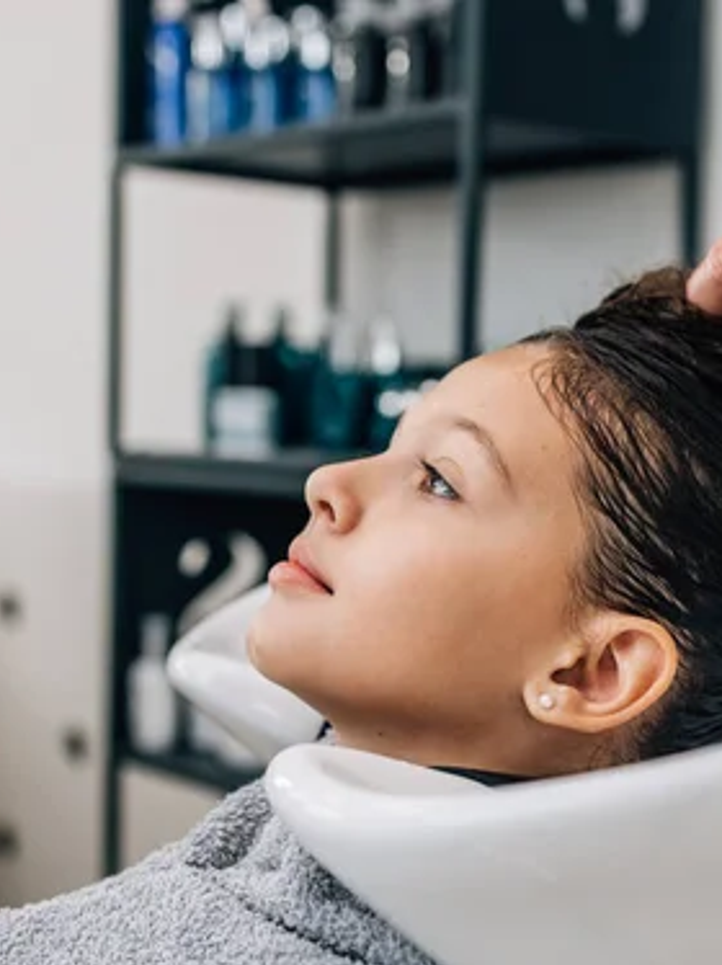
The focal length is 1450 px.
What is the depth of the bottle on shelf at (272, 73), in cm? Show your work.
Opposite edges: (264, 0), (273, 129)
Real size ~ 17.6 cm
Apparent size = sqrt((273 - 264)**2 + (129 - 0)**2) = 129 px
Depth = focal length * real size / apparent size = 1450 * 17.6 / 129 = 197.8 cm
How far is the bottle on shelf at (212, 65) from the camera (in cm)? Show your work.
Opposite edges: (212, 5), (208, 139)
Real size ~ 19.0 cm
Apparent size = sqrt((212 - 208)**2 + (139 - 5)**2) = 134 px
Depth = focal length * real size / apparent size = 1450 * 19.0 / 134 = 205.6 cm
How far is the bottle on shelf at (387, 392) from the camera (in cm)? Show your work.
Opposite edges: (383, 317), (383, 448)
Real size ~ 17.6 cm
Apparent size = 448 - 317 = 131 px
Depth = focal length * real size / apparent size = 1450 * 17.6 / 131 = 194.8 cm
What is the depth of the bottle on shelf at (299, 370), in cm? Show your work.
Opposite edges: (281, 309), (286, 447)
Real size ~ 19.7 cm
Apparent size = sqrt((286 - 281)**2 + (447 - 309)**2) = 138 px
Depth = focal length * real size / apparent size = 1450 * 19.7 / 138 = 207.0 cm
